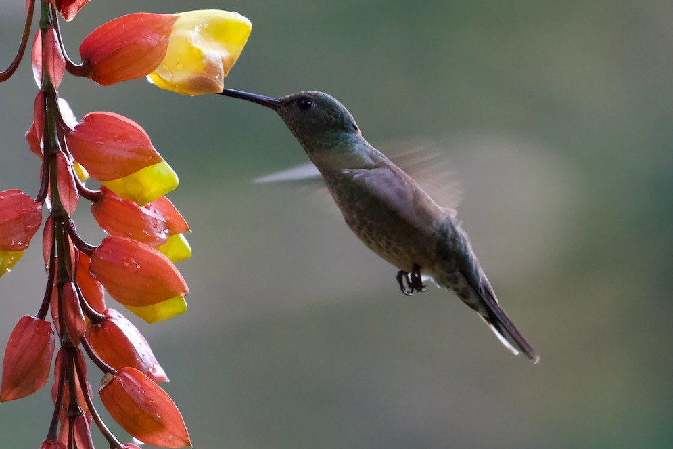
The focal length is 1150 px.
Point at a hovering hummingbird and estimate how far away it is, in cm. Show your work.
Location: (389, 208)
Opposite edges: (229, 89), (536, 362)
Size in pixels = √((536 - 229)² + (362 - 89)²) = 411 px
True size ≈ 10.0 cm
Depth = focal length · true size / size in pixels = 1150 · 10.0 / 411 = 28.0 cm
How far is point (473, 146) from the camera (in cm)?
26.6
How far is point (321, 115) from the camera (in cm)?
27.2
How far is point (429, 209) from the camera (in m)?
0.28
